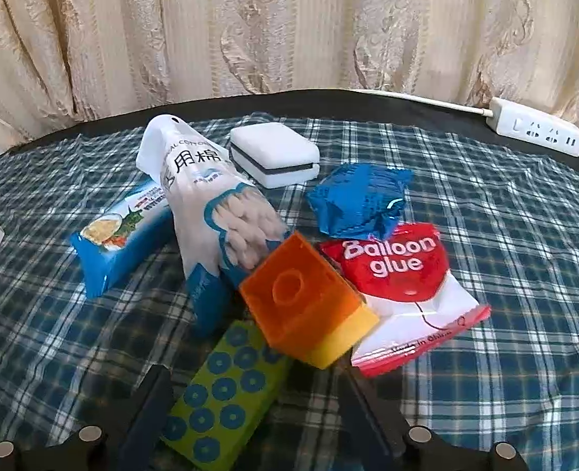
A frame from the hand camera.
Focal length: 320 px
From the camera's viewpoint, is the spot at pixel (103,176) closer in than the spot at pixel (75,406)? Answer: No
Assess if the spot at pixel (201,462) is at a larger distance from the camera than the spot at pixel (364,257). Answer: No
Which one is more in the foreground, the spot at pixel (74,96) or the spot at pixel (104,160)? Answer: spot at pixel (104,160)
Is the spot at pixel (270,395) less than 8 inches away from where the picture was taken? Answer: Yes
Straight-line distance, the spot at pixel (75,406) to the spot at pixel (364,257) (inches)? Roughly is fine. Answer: 6
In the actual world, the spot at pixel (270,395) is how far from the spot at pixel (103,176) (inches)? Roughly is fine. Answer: 11
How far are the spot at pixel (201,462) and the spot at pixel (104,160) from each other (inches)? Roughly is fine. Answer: 13
